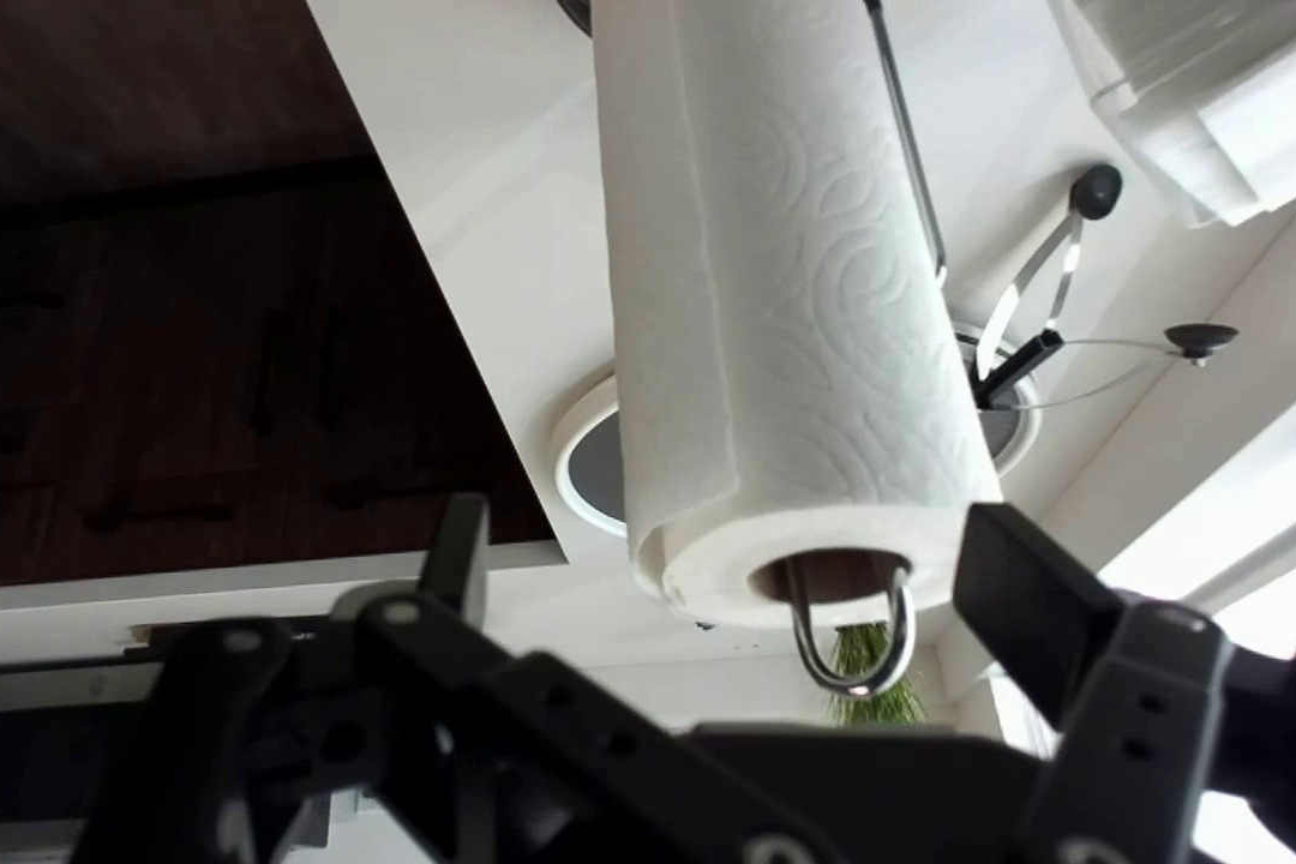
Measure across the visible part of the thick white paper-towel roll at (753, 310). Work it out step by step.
Physical size ≈ 9.0 cm
Endpoints: (614, 320), (943, 297)
Apparent size = √((943 − 614)² + (320 − 297)²) = 330 px
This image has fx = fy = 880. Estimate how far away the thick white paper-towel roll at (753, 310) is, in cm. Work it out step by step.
Distance from the camera = focal length × physical size / apparent size = 880 × 9.0 / 330 = 24.0 cm
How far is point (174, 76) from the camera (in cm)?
155.1
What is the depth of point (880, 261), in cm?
23.0
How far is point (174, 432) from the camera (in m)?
1.45
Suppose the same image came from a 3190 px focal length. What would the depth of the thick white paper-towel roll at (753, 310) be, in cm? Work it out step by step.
Distance from the camera = focal length × physical size / apparent size = 3190 × 9.0 / 330 = 87.0 cm
